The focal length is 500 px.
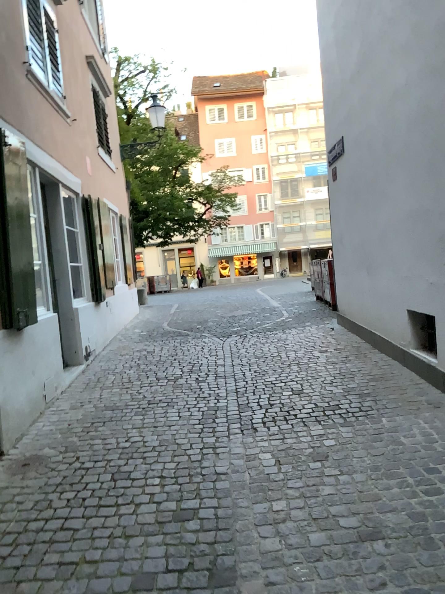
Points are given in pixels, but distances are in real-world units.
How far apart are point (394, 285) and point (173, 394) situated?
2339 mm

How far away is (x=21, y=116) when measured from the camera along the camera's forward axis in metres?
4.65

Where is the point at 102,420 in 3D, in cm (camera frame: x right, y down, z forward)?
(-97, 105, 401)

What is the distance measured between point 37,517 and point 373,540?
169cm

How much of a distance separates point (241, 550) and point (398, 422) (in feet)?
5.51

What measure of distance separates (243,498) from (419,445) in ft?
3.85

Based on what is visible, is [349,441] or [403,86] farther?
[403,86]

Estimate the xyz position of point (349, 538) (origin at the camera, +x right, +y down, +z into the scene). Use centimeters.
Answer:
(57, 109, 219)

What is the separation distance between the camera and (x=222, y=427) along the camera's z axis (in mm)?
3688

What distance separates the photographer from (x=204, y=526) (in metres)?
2.42

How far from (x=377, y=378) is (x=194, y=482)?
2272 mm

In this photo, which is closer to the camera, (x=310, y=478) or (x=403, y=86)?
(x=310, y=478)

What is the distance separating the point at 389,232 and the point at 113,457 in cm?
319

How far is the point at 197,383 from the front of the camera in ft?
16.3

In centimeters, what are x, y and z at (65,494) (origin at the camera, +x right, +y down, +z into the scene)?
(-89, 116, 283)

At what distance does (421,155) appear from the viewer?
4074 millimetres

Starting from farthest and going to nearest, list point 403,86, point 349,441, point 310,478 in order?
point 403,86, point 349,441, point 310,478

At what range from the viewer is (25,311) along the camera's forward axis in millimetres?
3930

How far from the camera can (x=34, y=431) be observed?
12.6 ft

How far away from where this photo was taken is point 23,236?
3930mm

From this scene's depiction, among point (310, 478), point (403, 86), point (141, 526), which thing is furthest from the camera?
point (403, 86)

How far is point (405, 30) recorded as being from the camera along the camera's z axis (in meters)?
4.03
